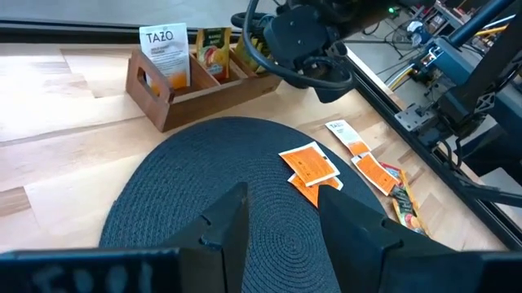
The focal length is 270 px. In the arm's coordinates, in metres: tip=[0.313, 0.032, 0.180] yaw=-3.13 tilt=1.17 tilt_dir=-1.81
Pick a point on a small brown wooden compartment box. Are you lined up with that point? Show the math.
Small brown wooden compartment box: pixel (182, 105)
Where the gripper would land if lowered vertically: below the picture
Offset right in the picture ≈ -0.041 m
Offset up in the picture ≈ 0.180 m
Picture right, in the arm's axes = (cos(yaw), sin(yaw)) = (cos(-3.13), sin(-3.13)) = (-1.000, -0.012)
Picture up, in the arm's axes = (-sin(yaw), cos(yaw)) = (0.012, -1.000)
Move = offset right · picture right + offset up · picture up = -0.041 · (-1.000, -0.012) + 0.180 · (0.012, -1.000) = (0.043, -0.180) m
Target = tip + move = (0.313, 0.032) + (0.043, -0.180) = (0.356, -0.148) m
Distance to move = √(0.043² + (-0.180)²) = 0.185 m
Lined up (within 0.02 m)? 0.185 ≥ 0.02, so no
